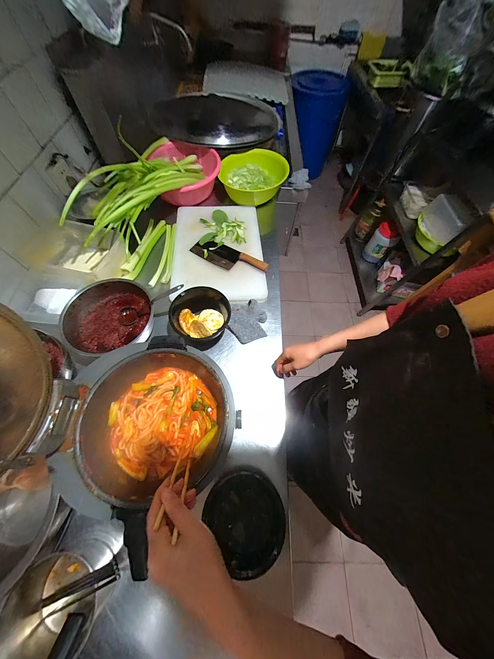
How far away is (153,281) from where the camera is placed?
0.740 meters

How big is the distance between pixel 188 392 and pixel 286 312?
1.403 m

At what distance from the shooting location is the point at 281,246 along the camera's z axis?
1.431 m

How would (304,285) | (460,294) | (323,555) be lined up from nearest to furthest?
(460,294)
(323,555)
(304,285)

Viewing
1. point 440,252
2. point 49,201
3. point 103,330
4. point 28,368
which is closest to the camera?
point 28,368

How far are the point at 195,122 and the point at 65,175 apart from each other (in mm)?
583

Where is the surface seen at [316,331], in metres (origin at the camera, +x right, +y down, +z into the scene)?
(0.543, 0.012, 1.693)

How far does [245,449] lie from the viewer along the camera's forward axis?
0.560 m

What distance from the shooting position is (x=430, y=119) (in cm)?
136.7

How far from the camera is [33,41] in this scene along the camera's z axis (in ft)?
2.193

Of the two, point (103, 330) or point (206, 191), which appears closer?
point (103, 330)

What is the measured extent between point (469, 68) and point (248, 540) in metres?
2.372

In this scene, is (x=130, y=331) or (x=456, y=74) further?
(x=456, y=74)

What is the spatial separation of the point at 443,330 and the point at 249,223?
0.832 metres

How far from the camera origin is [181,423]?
18.22 inches

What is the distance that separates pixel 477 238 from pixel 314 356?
1.214 meters

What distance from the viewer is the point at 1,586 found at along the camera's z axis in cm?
35.8

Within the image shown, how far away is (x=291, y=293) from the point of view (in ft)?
6.170

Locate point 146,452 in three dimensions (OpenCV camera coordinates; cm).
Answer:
(-20.4, 24.8, 43.6)

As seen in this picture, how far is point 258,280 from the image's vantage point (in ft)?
2.517

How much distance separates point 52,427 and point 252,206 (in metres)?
0.992

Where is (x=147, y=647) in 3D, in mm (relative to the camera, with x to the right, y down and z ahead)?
(-186, 592, 401)

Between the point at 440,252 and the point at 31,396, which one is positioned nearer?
the point at 31,396
